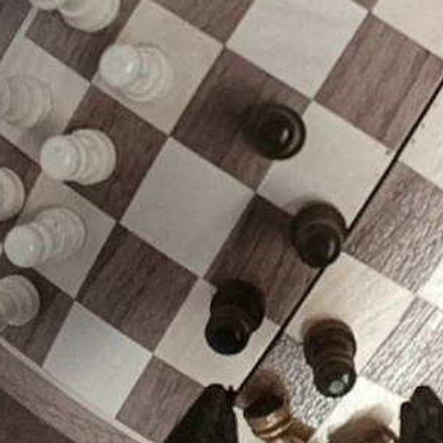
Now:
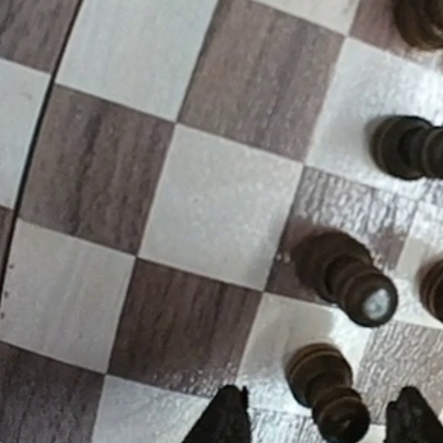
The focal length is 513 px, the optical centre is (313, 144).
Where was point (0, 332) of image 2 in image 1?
[405, 155]
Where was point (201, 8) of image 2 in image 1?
out of view
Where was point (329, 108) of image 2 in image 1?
out of view
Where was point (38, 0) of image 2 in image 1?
out of view
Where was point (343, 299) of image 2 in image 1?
out of view
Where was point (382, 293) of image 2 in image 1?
out of view
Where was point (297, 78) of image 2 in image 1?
out of view
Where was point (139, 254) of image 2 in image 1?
out of view
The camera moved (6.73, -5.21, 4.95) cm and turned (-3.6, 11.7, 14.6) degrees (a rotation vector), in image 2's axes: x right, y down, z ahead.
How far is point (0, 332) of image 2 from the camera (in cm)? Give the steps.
In image 1: (405, 155)
Lens distortion: too large to triangulate
Estimated depth ≈ 9.8 cm
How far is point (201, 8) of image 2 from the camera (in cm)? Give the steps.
In image 1: out of view, so can't triangulate
Estimated depth ≈ 10.6 cm
